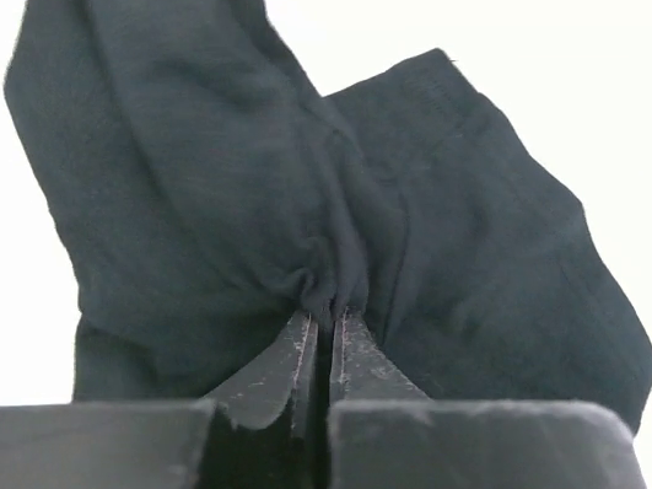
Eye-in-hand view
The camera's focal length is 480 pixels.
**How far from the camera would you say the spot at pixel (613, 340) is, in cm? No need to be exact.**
16 centimetres

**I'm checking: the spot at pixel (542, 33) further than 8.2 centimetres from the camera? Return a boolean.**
true

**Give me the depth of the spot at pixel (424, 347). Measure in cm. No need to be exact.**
16 centimetres

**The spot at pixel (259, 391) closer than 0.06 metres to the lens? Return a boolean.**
false

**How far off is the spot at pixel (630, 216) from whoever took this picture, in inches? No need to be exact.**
7 inches

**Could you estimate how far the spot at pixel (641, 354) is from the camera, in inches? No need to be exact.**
6 inches

